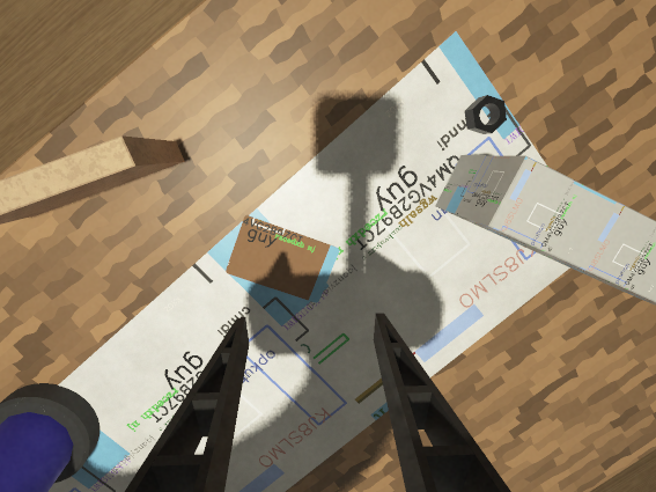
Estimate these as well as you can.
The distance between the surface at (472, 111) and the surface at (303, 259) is 0.180 m.
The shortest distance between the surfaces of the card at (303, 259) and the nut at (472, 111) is 0.145 m.
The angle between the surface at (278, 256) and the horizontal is 0°.
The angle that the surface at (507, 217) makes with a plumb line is 90°.
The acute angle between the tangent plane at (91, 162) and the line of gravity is 90°.
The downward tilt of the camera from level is 74°.
